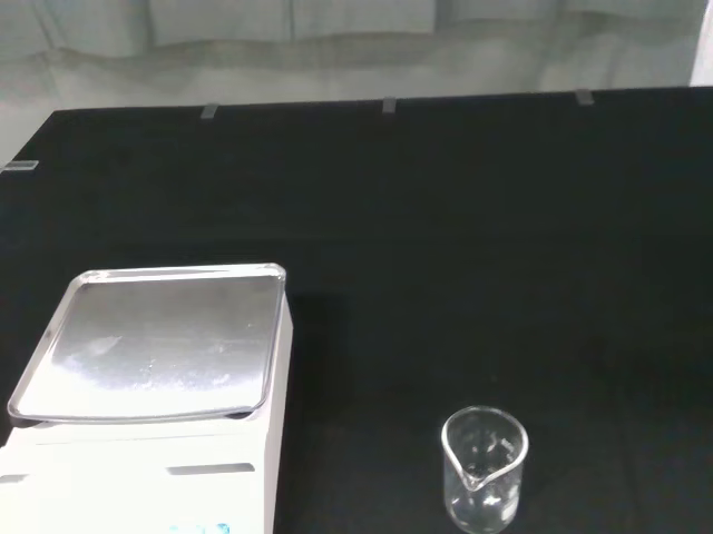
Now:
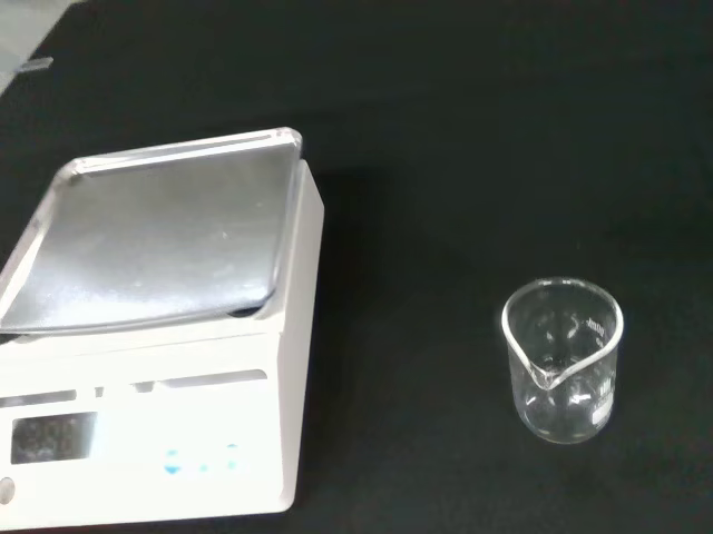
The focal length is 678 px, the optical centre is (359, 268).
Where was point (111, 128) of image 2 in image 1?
[99, 235]
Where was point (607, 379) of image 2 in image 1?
[515, 486]
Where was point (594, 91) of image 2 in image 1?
[508, 253]
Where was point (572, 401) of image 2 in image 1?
[486, 502]
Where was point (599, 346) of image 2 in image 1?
[510, 460]
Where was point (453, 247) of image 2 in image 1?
[398, 369]
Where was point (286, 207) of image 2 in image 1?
[273, 329]
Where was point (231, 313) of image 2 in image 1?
[227, 415]
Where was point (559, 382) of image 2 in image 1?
[482, 485]
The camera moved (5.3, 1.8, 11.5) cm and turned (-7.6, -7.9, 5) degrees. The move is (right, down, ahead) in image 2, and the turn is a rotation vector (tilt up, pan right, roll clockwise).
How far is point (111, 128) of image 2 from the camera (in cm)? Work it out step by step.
Match in image 1: (99, 235)
Lens distortion: small
With the camera's turn undone = (99, 235) rotated by (7.6, 7.9, -5) degrees = (193, 165)
Disparity in x = 193 - 111 = 82 px
Pixels from centre = 193 - 359 = -166 px
Depth = (focal length × move right - pixels from centre × move ahead) / disparity = (678 × 5.3 - (-166) × 11.5) / 82 = (3593.4 - (-1909)) / 82 = 5502.4 / 82 = 67.1 cm
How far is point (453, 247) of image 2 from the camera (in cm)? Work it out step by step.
Match in image 1: (398, 369)
Lens distortion: small
With the camera's turn undone = (398, 369) rotated by (7.6, 7.9, -5) degrees = (497, 271)
Disparity in x = 497 - 453 = 44 px
Pixels from centre = 497 - 359 = 138 px
Depth = (focal length × move right - pixels from centre × move ahead) / disparity = (678 × 5.3 - 138 × 11.5) / 44 = (3593.4 - 1587) / 44 = 2006.4 / 44 = 45.6 cm
